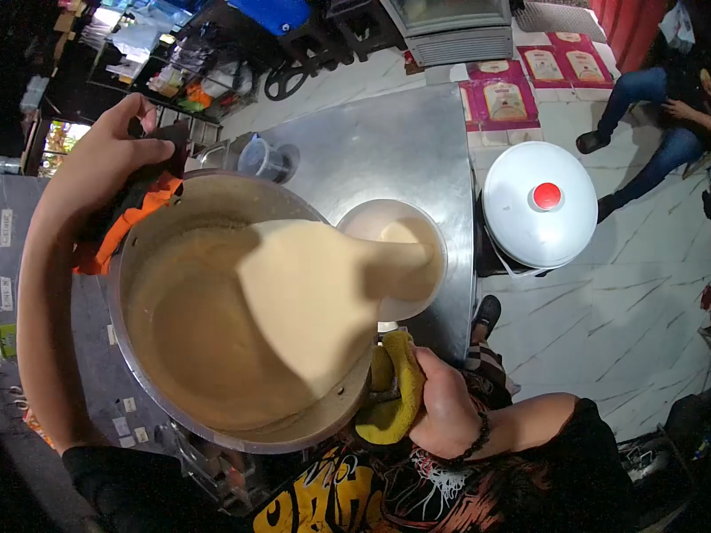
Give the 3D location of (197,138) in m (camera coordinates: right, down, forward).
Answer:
(-1.339, -1.072, 1.837)

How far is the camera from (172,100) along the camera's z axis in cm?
139.2

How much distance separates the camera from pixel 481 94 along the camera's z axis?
109.9 centimetres

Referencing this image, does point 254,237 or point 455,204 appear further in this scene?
point 455,204

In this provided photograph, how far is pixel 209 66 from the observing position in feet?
4.37

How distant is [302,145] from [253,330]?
0.53m

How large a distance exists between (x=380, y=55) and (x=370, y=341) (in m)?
1.80

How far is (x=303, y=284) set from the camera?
332 mm

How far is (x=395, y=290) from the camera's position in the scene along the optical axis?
0.38 meters

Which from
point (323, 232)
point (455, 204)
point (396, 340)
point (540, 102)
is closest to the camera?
point (396, 340)

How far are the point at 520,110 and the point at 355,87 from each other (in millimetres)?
1008

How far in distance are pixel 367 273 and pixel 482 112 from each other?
1.29 meters

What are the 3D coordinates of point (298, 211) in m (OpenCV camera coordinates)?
(-0.070, -0.067, 0.324)

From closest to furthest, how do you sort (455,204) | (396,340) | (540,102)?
(396,340) < (455,204) < (540,102)

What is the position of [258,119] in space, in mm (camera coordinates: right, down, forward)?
(-709, -1069, 1685)

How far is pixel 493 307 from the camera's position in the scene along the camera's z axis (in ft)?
3.78

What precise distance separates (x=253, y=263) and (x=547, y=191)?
1.697 ft

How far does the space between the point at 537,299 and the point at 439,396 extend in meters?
1.12

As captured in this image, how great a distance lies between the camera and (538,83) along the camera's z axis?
94.6cm

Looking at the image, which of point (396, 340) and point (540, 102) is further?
point (540, 102)

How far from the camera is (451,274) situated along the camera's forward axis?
0.52 m

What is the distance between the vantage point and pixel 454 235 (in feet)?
1.71
